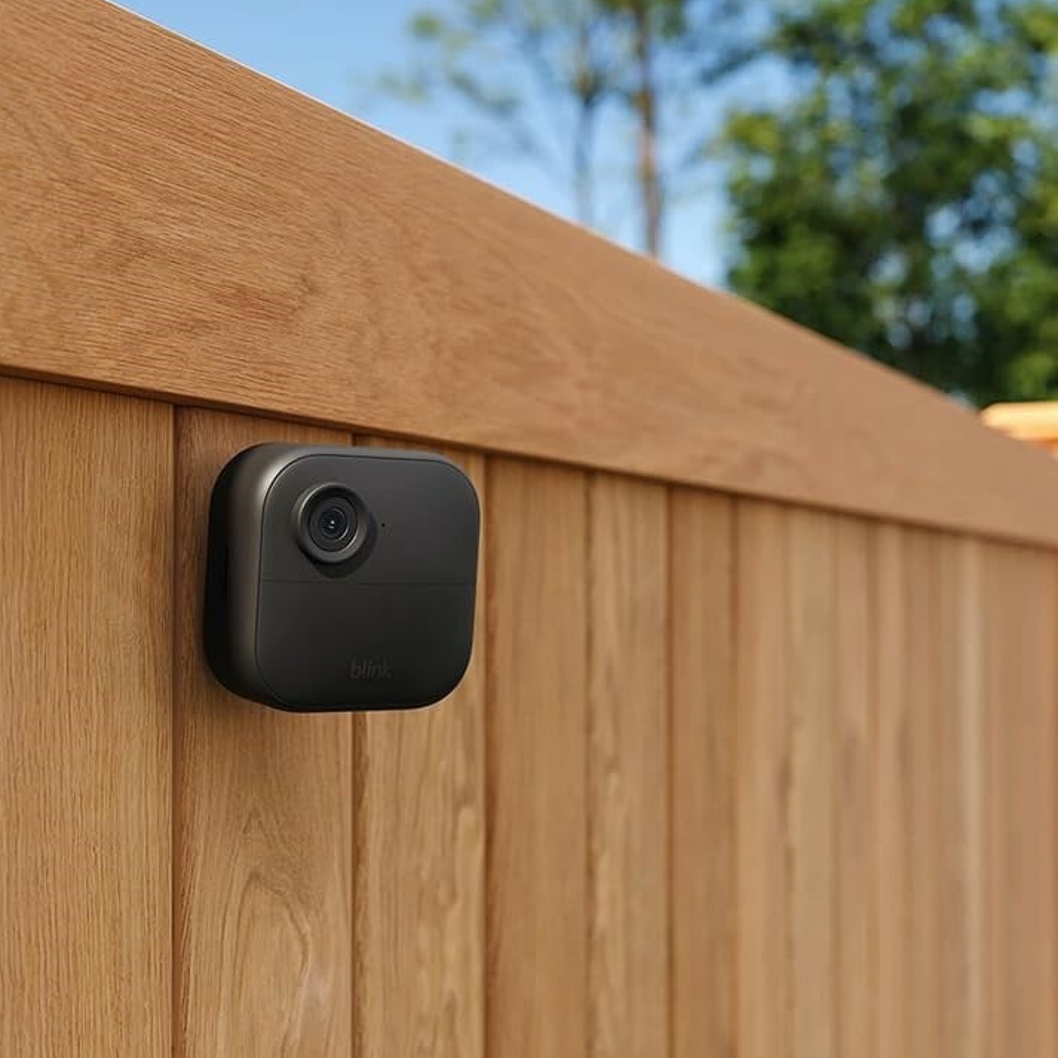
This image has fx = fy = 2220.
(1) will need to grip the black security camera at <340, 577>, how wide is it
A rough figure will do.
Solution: 0.07 m
